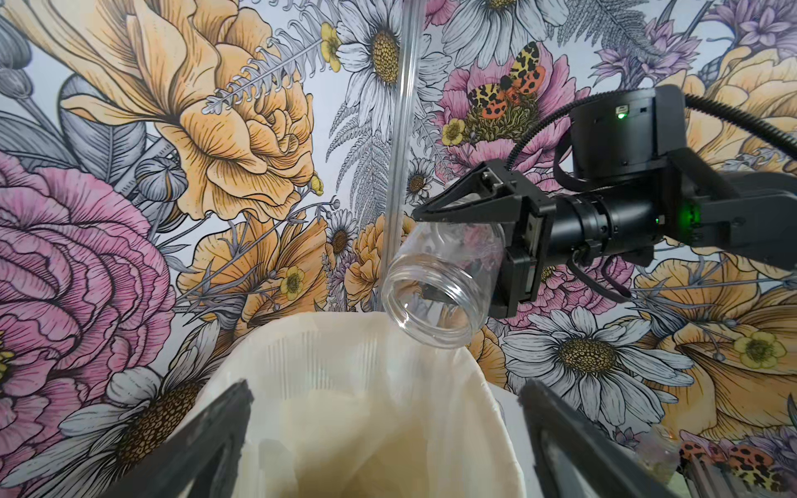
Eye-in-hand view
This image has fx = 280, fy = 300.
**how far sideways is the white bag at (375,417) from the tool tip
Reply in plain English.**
About 2.0 centimeters to the left, I think.

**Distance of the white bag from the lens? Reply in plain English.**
Approximately 37.5 centimeters.

